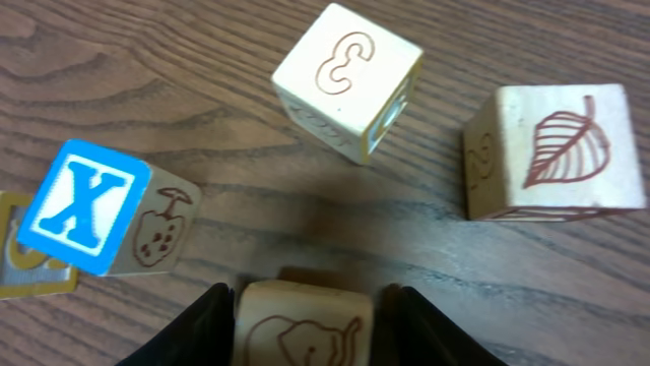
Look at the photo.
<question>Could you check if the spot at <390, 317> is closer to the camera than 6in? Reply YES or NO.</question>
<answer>YES.</answer>
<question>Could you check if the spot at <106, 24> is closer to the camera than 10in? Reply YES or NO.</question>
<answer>YES.</answer>
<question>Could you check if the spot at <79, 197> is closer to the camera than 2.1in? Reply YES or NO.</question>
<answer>NO.</answer>
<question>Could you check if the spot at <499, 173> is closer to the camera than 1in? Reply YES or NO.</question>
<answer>NO.</answer>
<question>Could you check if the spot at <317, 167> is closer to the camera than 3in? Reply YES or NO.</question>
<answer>NO.</answer>
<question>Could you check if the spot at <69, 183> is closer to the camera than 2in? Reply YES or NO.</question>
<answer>NO.</answer>
